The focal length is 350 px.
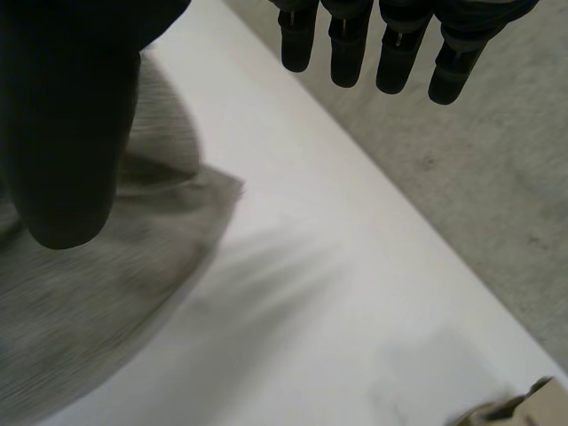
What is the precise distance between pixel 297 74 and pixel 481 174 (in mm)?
415

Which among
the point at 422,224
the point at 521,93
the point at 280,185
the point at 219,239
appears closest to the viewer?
the point at 219,239

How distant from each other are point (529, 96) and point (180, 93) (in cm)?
50.5

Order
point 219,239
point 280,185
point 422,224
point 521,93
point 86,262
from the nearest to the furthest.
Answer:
point 86,262 → point 219,239 → point 280,185 → point 521,93 → point 422,224

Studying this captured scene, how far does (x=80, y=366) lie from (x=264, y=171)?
0.29m

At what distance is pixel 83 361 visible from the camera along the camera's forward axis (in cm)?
19.9

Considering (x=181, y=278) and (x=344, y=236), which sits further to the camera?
(x=344, y=236)

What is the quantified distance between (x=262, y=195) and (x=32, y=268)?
0.764ft

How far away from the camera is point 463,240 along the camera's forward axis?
610 millimetres

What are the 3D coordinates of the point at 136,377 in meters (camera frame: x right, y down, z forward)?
(-0.087, 0.101, 0.209)

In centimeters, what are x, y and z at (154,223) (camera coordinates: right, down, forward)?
(-10.5, 1.1, 29.2)

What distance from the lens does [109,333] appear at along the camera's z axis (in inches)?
8.54

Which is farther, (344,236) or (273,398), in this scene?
(344,236)

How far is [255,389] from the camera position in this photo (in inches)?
9.63

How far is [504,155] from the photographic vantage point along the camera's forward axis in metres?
0.55

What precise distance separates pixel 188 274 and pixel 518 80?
1.815 feet

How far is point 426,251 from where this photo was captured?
551 millimetres

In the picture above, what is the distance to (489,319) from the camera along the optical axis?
20.46 inches

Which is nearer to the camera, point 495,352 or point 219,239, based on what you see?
point 219,239

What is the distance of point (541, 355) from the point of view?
0.55 meters

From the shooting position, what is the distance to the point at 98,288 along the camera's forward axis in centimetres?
23.0

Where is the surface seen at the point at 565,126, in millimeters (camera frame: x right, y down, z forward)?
(409, -120, 497)

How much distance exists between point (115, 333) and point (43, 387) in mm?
45
